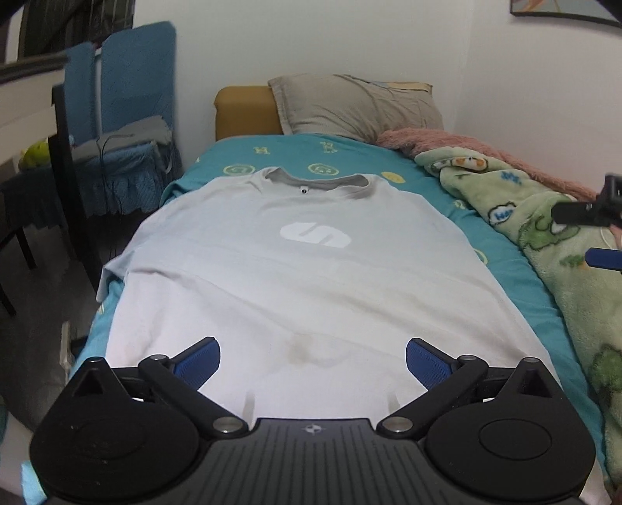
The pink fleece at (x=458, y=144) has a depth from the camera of 73.3 centimetres.
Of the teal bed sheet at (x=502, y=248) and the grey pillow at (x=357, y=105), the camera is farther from the grey pillow.
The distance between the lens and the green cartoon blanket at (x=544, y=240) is 44.4 centimetres.
